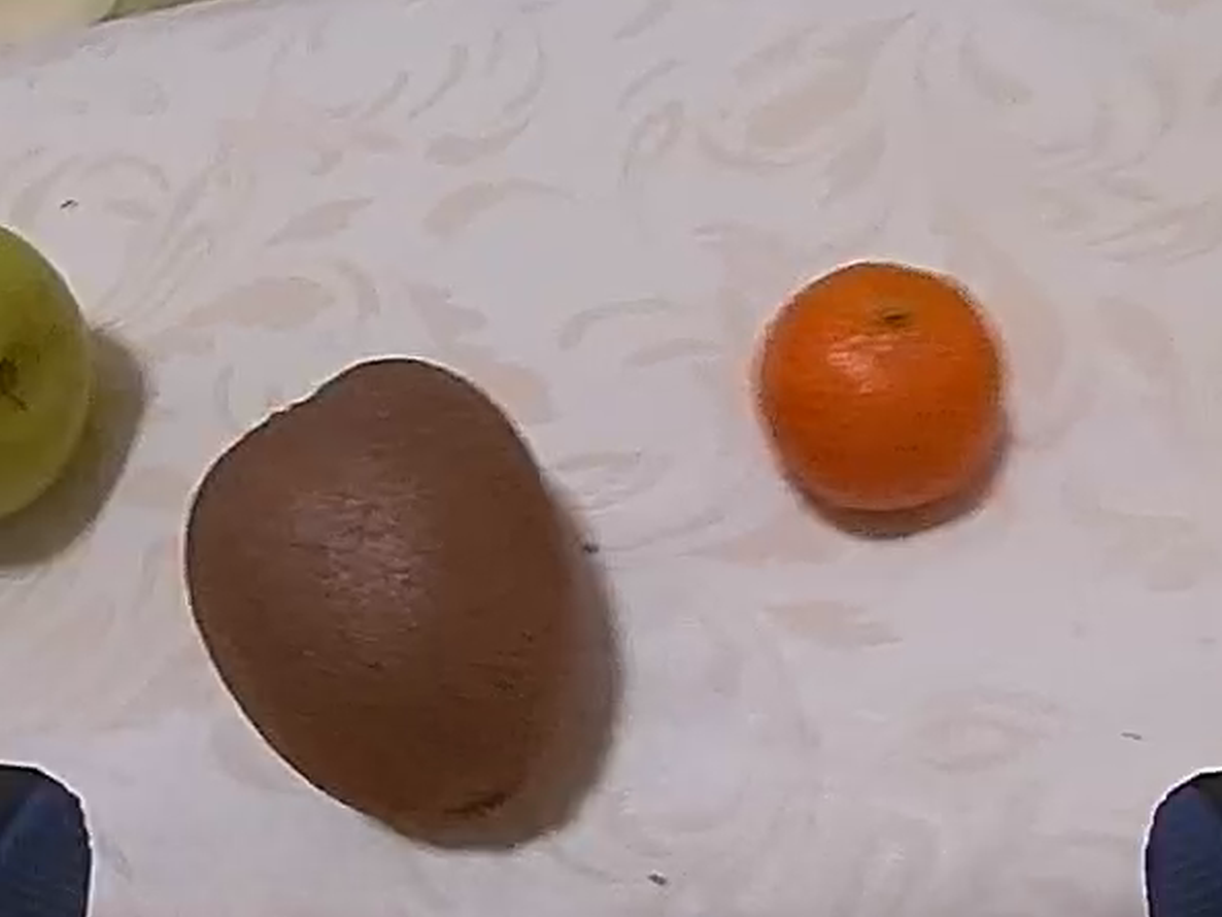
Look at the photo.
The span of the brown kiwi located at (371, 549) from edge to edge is 5.0 centimeters.
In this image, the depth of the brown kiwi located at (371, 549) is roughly 15.6 centimeters.
